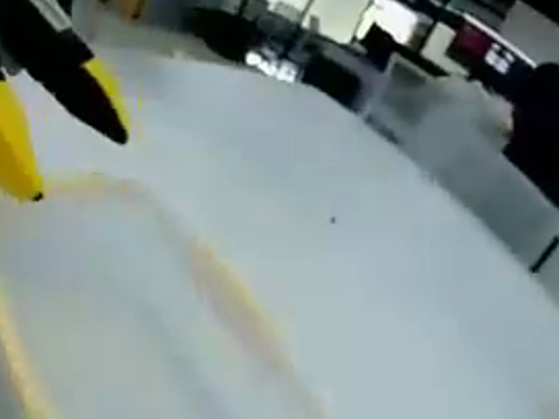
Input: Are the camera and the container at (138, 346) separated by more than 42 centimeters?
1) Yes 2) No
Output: 2)
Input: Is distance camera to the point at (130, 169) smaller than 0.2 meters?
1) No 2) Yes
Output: 1)
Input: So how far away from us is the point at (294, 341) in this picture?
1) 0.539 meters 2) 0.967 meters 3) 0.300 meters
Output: 3)
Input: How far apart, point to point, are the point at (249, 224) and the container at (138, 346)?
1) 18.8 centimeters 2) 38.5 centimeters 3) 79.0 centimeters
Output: 1)
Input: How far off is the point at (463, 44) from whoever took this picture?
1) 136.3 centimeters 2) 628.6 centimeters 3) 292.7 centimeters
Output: 3)
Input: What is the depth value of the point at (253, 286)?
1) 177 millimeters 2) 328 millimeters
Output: 2)
